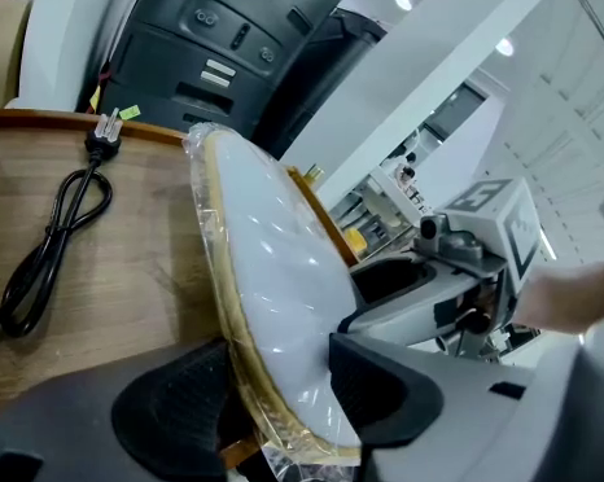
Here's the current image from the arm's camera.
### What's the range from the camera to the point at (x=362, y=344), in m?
About 0.078 m.

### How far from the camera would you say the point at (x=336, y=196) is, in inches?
About 31.3 in.

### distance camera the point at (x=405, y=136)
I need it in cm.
About 65.9 cm.

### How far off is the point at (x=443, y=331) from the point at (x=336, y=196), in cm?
About 72.9 cm.

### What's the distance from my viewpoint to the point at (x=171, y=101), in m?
About 0.440 m.

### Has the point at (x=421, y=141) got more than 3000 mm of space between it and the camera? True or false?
True.

